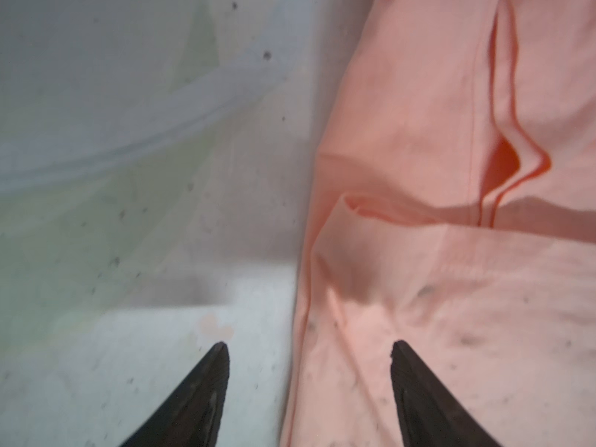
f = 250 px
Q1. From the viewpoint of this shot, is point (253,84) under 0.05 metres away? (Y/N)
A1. N.

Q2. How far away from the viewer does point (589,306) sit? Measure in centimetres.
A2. 11.7

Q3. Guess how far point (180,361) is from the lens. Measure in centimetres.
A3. 11.9

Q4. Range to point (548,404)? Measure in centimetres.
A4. 13.3

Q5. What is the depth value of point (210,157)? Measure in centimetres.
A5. 10.4

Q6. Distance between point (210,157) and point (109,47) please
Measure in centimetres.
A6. 4.8

